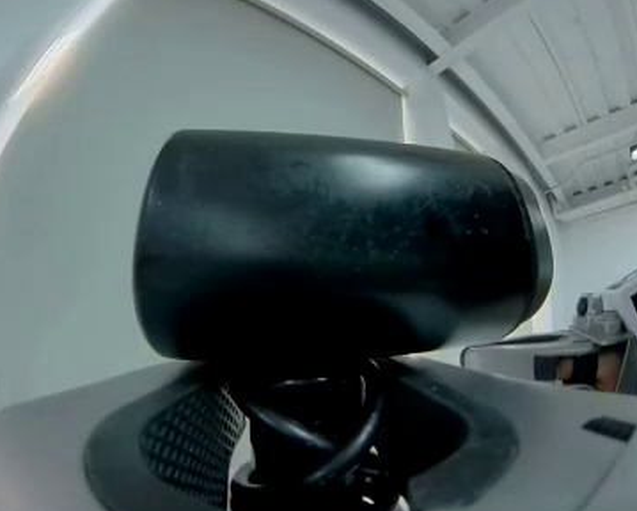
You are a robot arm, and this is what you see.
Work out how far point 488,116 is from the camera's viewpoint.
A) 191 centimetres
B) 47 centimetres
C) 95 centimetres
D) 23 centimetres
A) 191 centimetres
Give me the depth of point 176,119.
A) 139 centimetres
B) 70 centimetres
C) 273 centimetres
B) 70 centimetres
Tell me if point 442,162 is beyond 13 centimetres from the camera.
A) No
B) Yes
A) No
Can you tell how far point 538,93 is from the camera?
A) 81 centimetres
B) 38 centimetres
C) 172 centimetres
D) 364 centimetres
C) 172 centimetres
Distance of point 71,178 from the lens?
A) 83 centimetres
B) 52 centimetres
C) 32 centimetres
B) 52 centimetres
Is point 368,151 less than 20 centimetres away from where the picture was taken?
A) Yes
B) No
A) Yes
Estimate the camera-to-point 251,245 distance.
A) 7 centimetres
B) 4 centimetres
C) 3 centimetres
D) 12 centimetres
A) 7 centimetres
